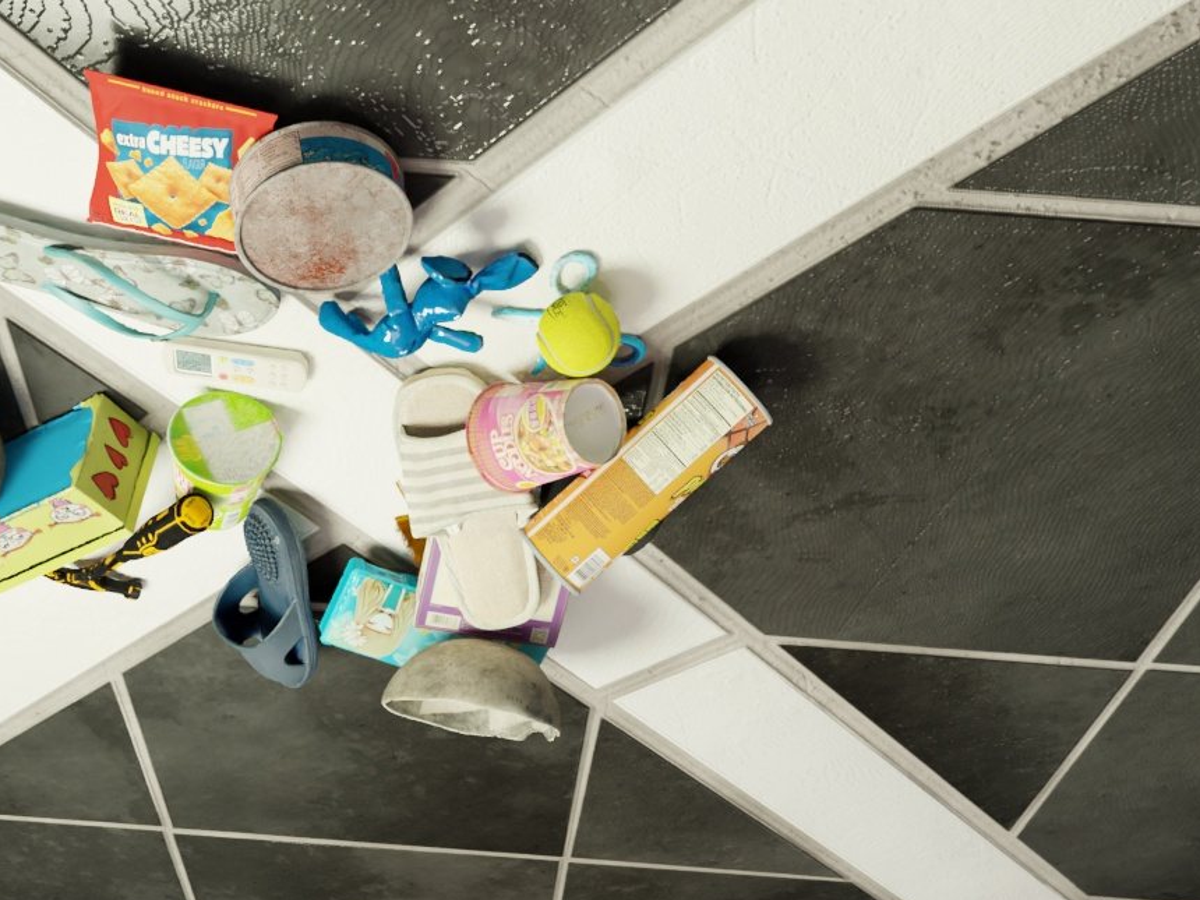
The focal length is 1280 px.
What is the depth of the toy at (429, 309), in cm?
99.7
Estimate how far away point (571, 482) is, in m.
1.109
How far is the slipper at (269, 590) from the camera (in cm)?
128.9
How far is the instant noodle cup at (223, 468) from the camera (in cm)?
115.4
